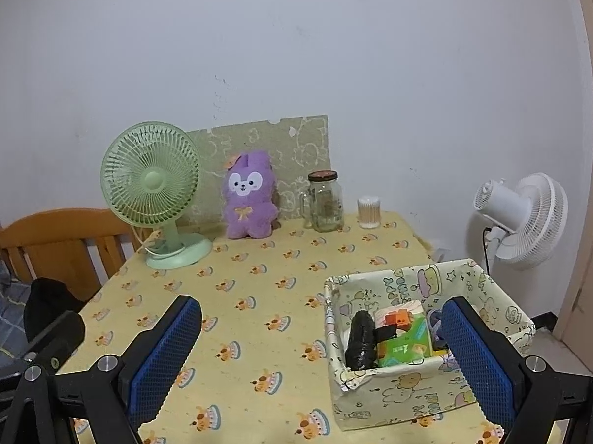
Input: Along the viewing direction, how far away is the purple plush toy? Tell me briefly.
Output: From the viewpoint of this photo, the purple plush toy is 73 centimetres away.
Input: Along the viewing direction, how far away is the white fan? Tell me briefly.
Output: From the viewpoint of this photo, the white fan is 69 centimetres away.
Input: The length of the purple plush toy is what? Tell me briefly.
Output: The length of the purple plush toy is about 22 centimetres.
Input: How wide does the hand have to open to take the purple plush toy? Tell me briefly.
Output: In reality, the purple plush toy is 12 centimetres wide.
